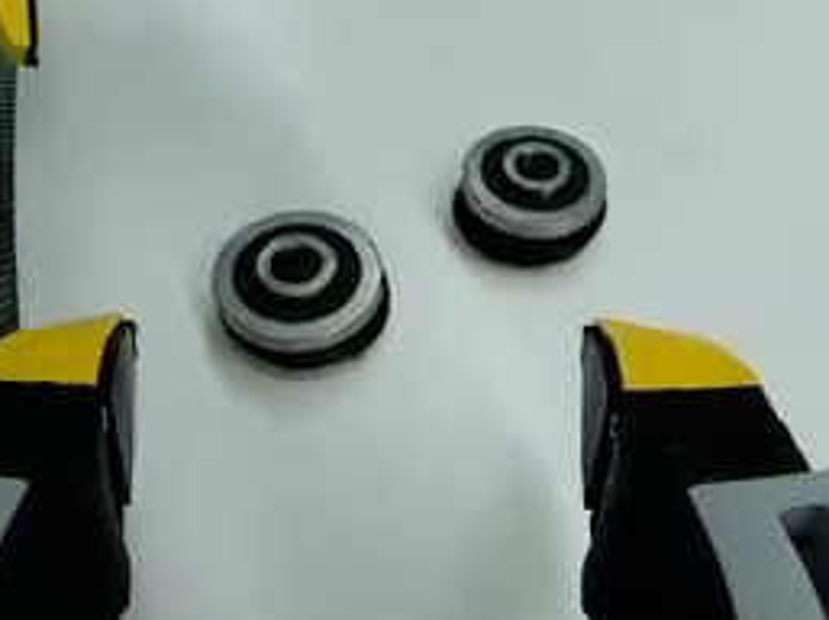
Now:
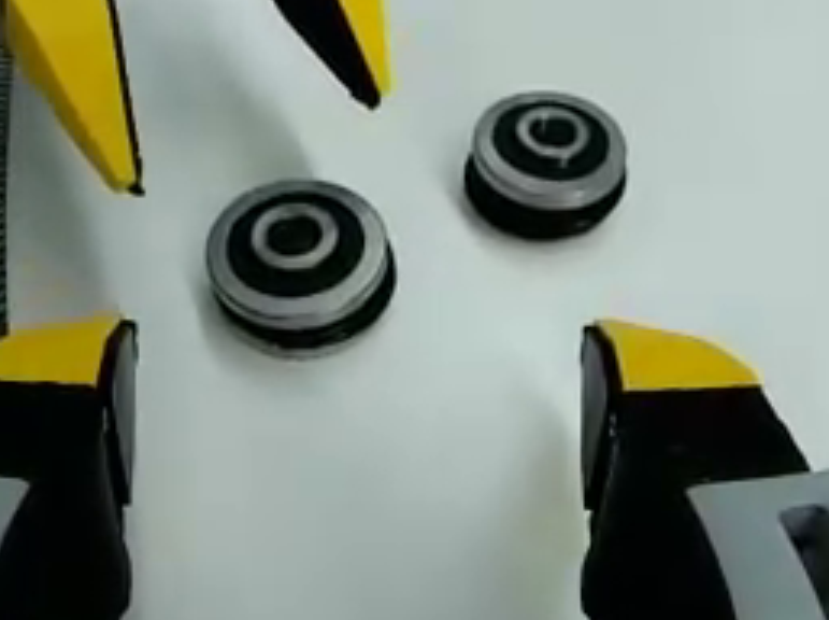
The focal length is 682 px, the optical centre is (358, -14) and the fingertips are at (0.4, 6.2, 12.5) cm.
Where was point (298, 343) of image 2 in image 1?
[300, 365]
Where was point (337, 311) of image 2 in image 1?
[336, 335]
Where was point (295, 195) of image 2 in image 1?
[296, 226]
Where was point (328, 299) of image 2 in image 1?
[328, 324]
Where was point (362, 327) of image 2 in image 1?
[360, 350]
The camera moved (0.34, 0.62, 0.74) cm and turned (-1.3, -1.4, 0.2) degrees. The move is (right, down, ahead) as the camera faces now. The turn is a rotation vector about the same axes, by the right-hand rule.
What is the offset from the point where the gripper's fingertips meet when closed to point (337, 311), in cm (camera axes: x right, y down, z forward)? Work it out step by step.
In image 1: (336, 335)
Lens distortion: large, but it has little effect on this depth
With the camera's turn undone = (336, 335) rotated by (1.3, 1.4, -0.2) degrees = (354, 316)
Shift in x = 354 - 337 = 17 px
Pixels from centre = 354 - 358 = -4 px
Depth = (focal length * move right - pixels from centre * move ahead) / shift = (682 * 0.34 - (-4) * 0.74) / 17 = (231.88 - (-2.96)) / 17 = 234.84 / 17 = 13.8 cm
Right of the camera: about -0.5 cm
Down from the camera: about 7.1 cm
Offset = (right, down, depth) - fingertips = (-0.5, 7.1, 13.8) - (0.4, 6.2, 12.5) = (-0.9, 0.9, 1.3) cm
Would closing now pinch that exact spot? maybe
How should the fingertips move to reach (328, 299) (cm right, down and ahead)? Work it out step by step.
In image 1: (328, 324)
Lens distortion: large, but it has little effect on this depth
With the camera's turn undone = (328, 324) rotated by (1.3, 1.4, -0.2) degrees = (346, 305)
Shift in x = 346 - 328 = 18 px
Pixels from centre = 346 - 358 = -12 px
Depth = (focal length * move right - pixels from centre * move ahead) / shift = (682 * 0.34 - (-12) * 0.74) / 18 = (231.88 - (-8.88)) / 18 = 240.76 / 18 = 13.4 cm
Right of the camera: about -0.6 cm
Down from the camera: about 6.6 cm
Offset = (right, down, depth) - fingertips = (-0.6, 6.6, 13.4) - (0.4, 6.2, 12.5) = (-1.0, 0.4, 0.9) cm
Would closing now pinch that exact spot? maybe
